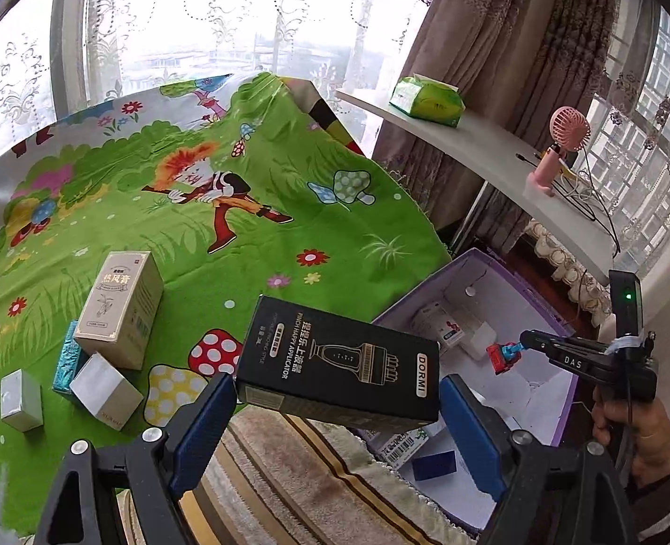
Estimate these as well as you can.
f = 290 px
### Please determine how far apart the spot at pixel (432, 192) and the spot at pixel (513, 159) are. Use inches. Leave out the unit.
27.3

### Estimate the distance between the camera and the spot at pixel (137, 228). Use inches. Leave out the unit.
12.4

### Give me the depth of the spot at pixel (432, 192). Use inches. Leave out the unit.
47.6

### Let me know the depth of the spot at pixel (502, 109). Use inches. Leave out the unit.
35.1

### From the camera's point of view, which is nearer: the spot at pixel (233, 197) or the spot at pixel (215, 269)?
spot at pixel (215, 269)

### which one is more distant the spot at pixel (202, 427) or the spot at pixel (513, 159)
spot at pixel (513, 159)

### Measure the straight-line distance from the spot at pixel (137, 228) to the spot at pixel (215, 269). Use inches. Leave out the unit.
5.7

